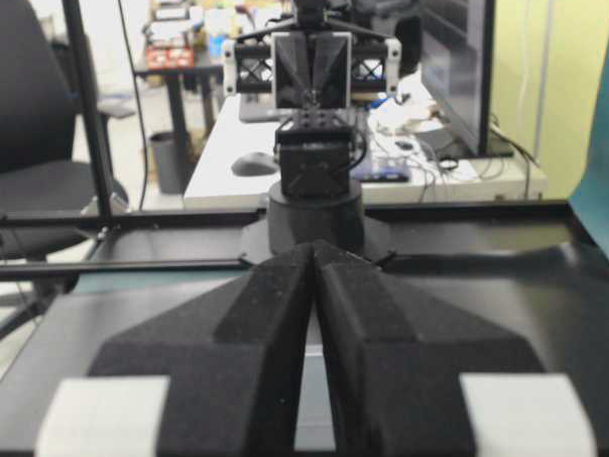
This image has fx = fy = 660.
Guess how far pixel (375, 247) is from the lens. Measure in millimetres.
It's roughly 736 millimetres from the lens.
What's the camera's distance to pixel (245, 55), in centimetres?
It's roughly 55.3 centimetres from the lens.
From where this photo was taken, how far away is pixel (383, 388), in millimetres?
Estimated at 78 millimetres.
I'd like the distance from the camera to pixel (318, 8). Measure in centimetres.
Approximately 53.1 centimetres.
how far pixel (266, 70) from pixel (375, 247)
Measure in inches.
approx 10.2 inches
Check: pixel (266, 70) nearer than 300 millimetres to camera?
no
